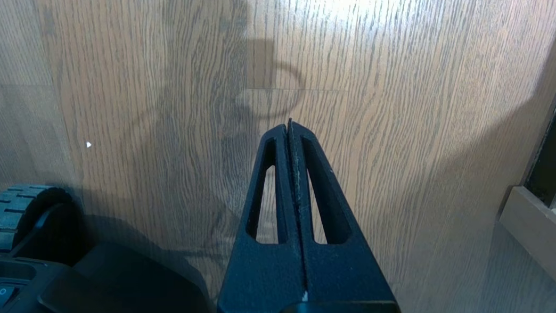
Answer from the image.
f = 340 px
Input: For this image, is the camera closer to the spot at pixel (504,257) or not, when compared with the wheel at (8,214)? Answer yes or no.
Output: No.
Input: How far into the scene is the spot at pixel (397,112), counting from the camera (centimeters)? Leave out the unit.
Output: 44.4
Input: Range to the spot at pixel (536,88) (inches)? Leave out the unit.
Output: 17.0
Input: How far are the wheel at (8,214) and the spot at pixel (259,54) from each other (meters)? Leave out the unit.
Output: 0.359
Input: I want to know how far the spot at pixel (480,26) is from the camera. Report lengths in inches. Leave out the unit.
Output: 15.8
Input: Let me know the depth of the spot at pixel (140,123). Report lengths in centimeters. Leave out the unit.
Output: 44.8
